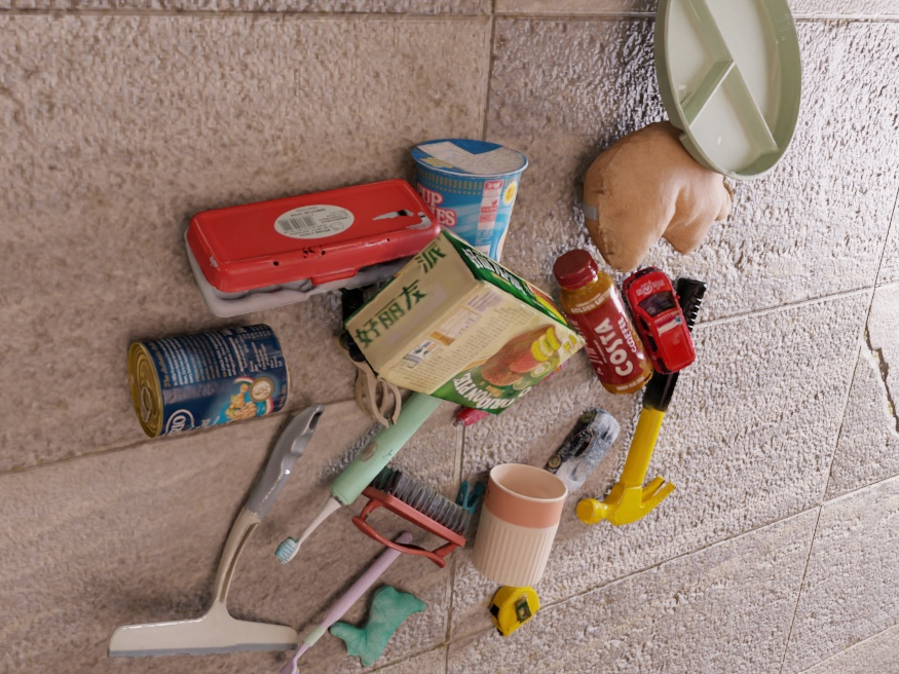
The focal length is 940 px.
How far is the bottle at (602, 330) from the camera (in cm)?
97.0
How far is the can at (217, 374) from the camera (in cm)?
75.2
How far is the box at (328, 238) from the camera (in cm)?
75.8
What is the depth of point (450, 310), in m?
0.779
